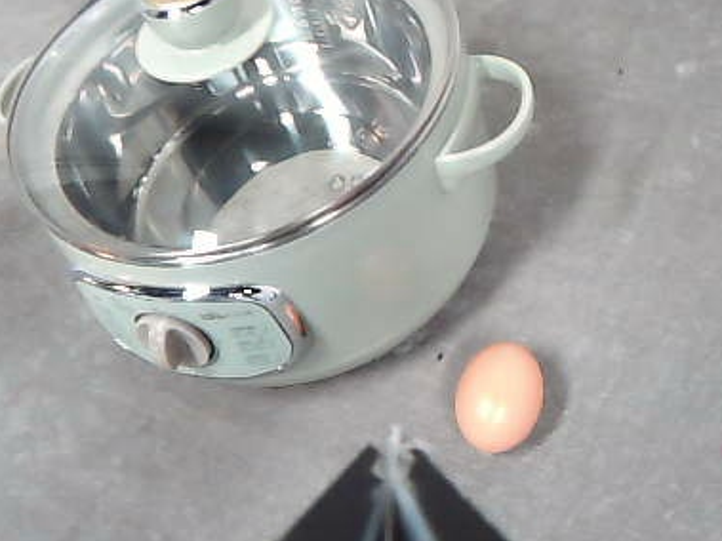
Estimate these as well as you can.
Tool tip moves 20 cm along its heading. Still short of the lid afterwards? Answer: Yes.
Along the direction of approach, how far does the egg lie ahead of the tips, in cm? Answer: 25.7 cm.
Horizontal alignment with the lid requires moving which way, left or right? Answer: Left.
